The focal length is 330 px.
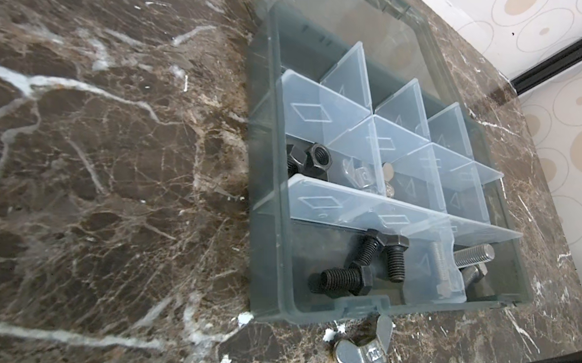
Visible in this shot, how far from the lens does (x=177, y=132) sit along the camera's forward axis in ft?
0.70

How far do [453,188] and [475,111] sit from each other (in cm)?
27.1

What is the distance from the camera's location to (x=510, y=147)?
22.35 inches

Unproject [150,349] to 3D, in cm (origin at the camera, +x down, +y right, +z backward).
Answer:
(7.6, -6.7, -16.2)

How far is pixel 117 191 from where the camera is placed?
18.1 cm

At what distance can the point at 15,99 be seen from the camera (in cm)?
17.2

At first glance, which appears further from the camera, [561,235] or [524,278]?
[561,235]

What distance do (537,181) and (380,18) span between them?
1.439 ft

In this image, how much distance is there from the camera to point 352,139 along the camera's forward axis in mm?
247

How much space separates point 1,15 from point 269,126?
0.461 ft

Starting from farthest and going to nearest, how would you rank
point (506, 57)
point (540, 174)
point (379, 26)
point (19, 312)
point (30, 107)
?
point (506, 57), point (540, 174), point (379, 26), point (30, 107), point (19, 312)

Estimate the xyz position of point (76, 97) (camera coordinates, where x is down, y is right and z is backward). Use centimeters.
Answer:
(-4.1, -11.2, -18.7)

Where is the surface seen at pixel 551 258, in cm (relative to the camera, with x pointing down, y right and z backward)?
(12.0, 43.3, -50.2)

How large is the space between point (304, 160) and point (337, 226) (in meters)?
0.06

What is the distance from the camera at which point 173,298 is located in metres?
0.18

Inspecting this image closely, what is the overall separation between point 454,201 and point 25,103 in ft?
1.09

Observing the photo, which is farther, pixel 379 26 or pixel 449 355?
pixel 379 26

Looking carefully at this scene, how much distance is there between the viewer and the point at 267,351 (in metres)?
0.19

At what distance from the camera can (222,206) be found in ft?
0.69

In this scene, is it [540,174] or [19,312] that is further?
[540,174]

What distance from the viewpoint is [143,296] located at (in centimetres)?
16.9

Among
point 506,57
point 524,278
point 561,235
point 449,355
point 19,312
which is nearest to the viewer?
point 19,312

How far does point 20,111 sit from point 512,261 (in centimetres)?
41.1
